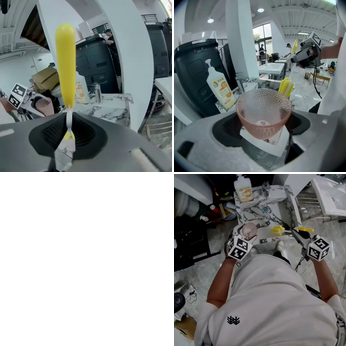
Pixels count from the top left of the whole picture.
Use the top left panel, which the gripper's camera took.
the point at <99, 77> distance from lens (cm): 76.2
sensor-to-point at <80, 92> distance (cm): 47.8
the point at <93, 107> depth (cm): 48.0
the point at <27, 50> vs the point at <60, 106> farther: point at <27, 50>
